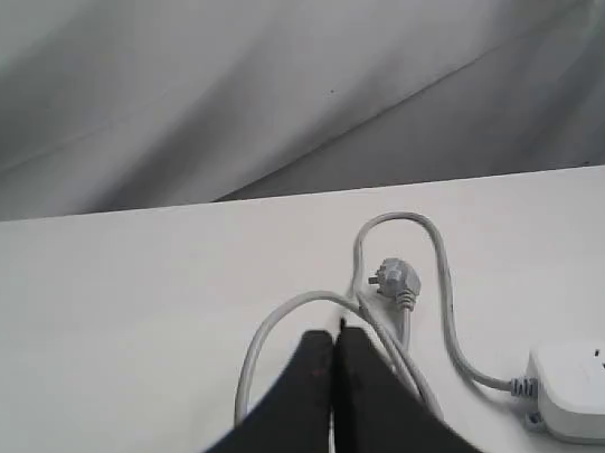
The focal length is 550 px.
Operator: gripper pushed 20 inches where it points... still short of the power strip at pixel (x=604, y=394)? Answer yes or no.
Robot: no
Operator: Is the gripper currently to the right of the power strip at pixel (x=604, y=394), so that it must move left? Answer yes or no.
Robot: no
